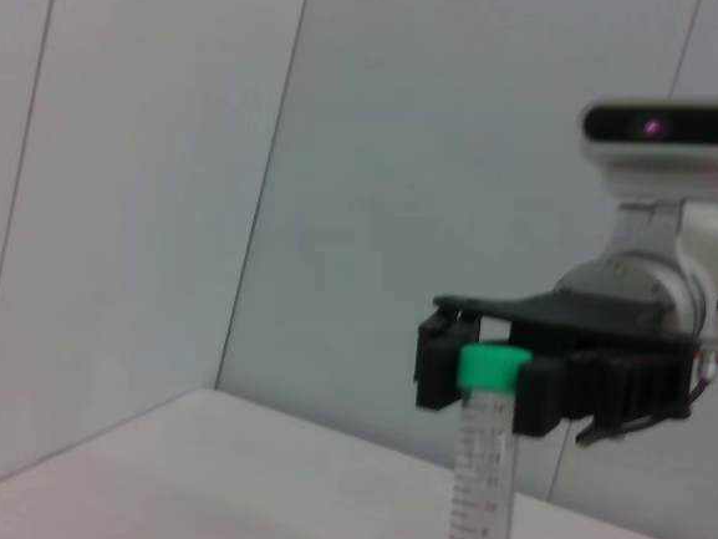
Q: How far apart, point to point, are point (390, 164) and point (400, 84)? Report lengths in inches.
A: 3.3 inches.
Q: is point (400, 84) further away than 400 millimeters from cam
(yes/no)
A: Yes.
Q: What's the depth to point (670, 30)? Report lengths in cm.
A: 73.8 centimeters.
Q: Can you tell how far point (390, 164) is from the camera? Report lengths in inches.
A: 31.9 inches.
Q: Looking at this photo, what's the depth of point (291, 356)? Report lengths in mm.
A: 850 millimeters.
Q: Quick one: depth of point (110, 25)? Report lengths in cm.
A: 51.5 centimeters.
